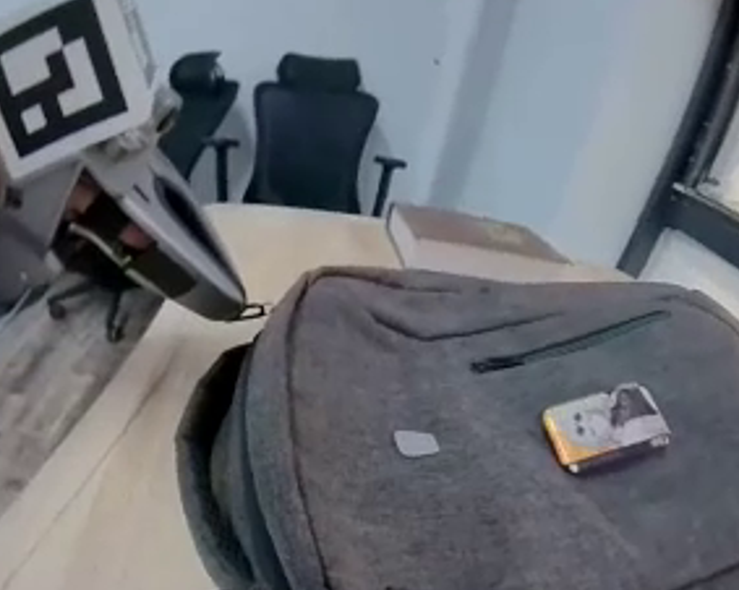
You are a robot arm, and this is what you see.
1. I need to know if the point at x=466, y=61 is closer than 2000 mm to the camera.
yep
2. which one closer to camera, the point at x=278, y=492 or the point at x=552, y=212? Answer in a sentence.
Comparing how far the point at x=278, y=492 and the point at x=552, y=212 are from the camera, the nearer is the point at x=278, y=492.
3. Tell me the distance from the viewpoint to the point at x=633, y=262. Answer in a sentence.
The point at x=633, y=262 has a depth from the camera of 1028 mm.
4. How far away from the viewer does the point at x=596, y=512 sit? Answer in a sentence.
The distance between the camera and the point at x=596, y=512 comes out to 159 mm.
